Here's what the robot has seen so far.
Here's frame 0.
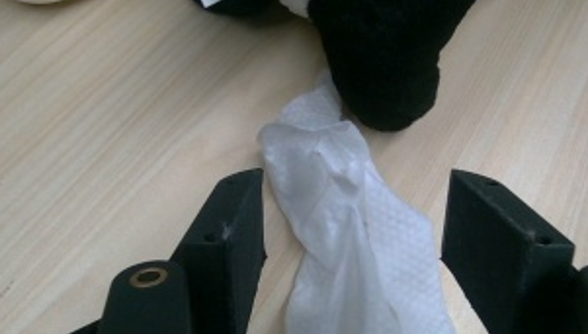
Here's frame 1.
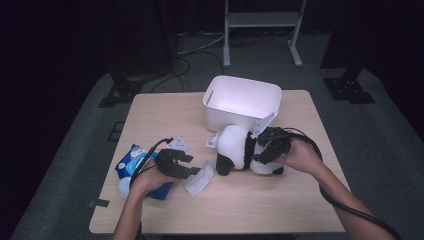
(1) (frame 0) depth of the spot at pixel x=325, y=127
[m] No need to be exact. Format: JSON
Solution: {"result_m": 0.20}
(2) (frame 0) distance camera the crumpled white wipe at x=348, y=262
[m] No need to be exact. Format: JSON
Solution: {"result_m": 0.17}
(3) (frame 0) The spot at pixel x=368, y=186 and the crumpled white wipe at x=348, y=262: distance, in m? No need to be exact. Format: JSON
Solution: {"result_m": 0.04}
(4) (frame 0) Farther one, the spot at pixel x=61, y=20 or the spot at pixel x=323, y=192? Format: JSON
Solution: {"result": "spot at pixel x=61, y=20"}
